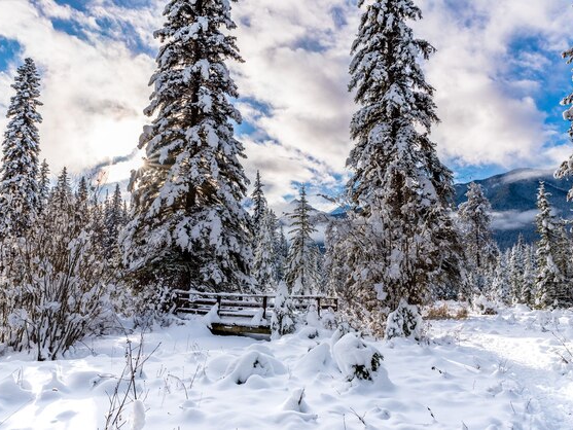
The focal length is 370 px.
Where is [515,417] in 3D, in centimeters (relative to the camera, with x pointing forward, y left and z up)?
(377, -236, -208)

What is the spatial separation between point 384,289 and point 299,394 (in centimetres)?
609

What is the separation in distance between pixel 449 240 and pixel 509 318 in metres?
2.99

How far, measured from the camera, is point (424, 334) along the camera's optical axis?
8390 mm

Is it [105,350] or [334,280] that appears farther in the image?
[334,280]

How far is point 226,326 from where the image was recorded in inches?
466

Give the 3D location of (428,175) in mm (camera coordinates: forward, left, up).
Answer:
(14757, -5681, 1583)

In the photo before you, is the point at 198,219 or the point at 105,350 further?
the point at 198,219

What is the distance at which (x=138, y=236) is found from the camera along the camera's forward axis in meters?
14.0

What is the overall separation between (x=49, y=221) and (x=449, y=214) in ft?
38.9

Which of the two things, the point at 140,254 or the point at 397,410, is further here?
the point at 140,254

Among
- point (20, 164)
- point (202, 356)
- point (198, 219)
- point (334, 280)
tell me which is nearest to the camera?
point (202, 356)

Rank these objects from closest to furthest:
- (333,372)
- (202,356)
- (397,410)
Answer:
(397,410)
(333,372)
(202,356)

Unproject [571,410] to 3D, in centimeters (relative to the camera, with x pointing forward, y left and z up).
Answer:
(407, -316, -217)

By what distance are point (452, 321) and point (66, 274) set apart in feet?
37.1

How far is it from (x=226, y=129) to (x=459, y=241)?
951 cm

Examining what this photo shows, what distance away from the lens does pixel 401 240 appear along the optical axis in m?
9.50

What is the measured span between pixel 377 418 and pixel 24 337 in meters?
6.62

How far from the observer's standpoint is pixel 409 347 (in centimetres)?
724

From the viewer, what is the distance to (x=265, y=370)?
5009mm

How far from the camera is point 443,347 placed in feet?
24.9

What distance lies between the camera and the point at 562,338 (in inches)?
313

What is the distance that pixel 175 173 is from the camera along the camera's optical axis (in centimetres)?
1359
